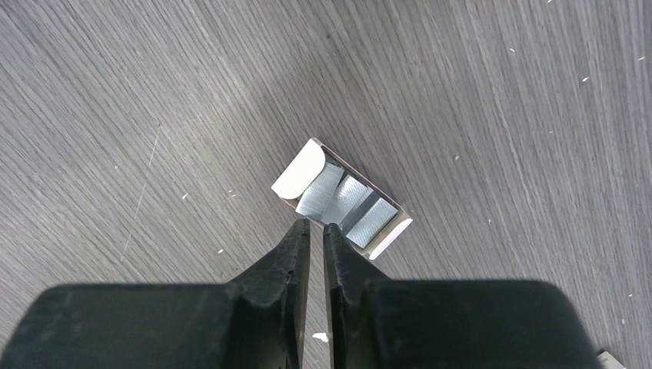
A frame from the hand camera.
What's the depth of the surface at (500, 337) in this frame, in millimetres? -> 31 millimetres
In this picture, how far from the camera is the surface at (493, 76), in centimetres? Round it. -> 15 centimetres
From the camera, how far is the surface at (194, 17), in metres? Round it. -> 0.13 metres
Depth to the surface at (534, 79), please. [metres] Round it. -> 0.16 metres
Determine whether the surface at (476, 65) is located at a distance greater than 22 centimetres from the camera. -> no
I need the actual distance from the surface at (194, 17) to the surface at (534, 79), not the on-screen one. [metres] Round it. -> 0.16 metres
